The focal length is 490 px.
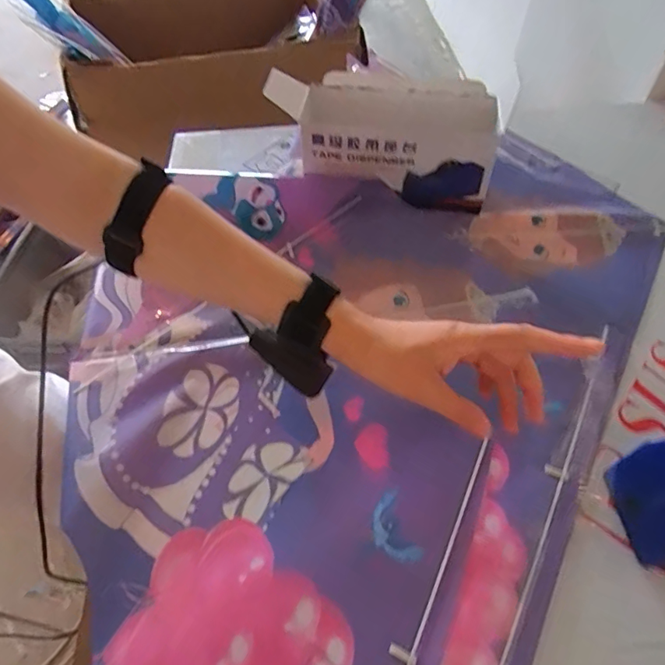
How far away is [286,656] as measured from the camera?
0.314 m

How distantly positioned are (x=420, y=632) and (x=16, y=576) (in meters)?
0.715

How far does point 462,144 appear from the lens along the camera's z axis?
0.509m

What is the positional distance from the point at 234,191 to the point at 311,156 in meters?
0.092

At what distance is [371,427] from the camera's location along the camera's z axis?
1.345 ft

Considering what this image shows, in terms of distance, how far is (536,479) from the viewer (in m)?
0.382

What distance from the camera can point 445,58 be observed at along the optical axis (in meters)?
1.776

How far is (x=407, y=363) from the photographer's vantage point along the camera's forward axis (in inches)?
13.38

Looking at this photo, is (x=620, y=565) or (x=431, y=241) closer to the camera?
(x=620, y=565)

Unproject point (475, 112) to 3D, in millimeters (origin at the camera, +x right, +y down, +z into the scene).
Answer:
(151, -232, 513)

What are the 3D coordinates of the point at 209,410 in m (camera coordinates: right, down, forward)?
(-0.107, 0.069, 0.425)

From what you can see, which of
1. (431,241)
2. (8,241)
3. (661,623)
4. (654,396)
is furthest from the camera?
(8,241)

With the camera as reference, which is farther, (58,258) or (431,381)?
(58,258)

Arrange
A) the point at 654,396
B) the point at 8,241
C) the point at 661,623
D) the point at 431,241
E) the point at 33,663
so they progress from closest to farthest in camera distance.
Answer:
the point at 661,623 → the point at 654,396 → the point at 431,241 → the point at 33,663 → the point at 8,241

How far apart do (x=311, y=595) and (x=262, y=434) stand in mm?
131

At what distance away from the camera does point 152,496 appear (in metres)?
0.378

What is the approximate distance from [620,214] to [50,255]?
1040 millimetres

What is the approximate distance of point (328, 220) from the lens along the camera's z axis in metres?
0.539

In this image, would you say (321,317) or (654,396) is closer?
(321,317)

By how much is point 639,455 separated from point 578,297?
19.7 cm

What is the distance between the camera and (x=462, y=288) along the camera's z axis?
0.489 metres

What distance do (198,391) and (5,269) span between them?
2.606ft

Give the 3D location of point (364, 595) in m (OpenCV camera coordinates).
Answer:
(0.022, 0.182, 0.336)
